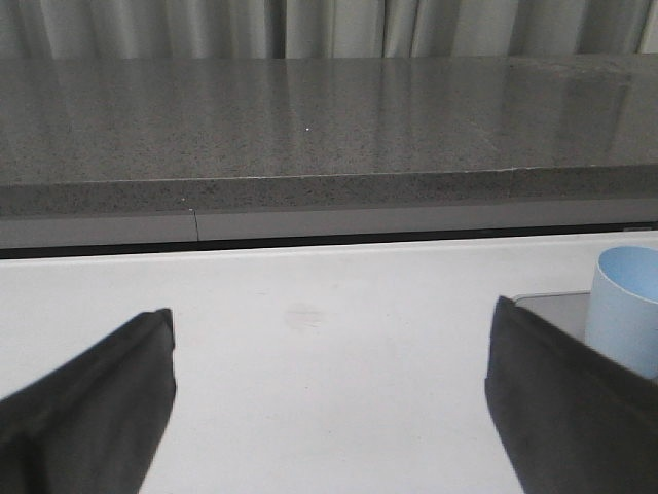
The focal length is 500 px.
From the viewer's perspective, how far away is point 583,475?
0.080m

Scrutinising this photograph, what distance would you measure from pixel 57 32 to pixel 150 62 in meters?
0.203

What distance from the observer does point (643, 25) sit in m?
1.152

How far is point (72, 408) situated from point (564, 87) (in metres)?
0.979

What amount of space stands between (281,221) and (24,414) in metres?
0.534

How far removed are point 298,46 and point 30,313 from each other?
806 millimetres

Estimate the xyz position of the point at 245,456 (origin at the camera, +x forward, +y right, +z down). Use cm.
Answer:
(37.0, -6.2, 16.9)

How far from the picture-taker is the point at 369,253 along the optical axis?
0.603m

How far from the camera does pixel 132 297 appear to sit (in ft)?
1.738

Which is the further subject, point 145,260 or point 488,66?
point 488,66

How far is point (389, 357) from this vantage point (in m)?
0.456

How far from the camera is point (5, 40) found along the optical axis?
106.8 cm

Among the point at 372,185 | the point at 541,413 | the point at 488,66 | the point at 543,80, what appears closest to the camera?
the point at 541,413

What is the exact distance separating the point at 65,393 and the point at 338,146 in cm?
59.2

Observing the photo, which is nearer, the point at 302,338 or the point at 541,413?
the point at 541,413

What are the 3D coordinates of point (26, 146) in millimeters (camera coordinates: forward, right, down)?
(641, -383, -98)

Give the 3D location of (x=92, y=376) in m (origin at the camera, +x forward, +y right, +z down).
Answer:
(0.078, -0.037, 0.023)

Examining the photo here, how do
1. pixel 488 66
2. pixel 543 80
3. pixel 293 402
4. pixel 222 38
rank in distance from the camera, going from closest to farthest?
pixel 293 402 < pixel 543 80 < pixel 488 66 < pixel 222 38

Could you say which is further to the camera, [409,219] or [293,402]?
[409,219]

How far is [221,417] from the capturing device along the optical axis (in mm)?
400

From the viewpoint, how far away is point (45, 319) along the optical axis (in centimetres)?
50.0

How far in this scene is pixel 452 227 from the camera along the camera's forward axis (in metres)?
0.631

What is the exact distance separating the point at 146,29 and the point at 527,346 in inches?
45.86
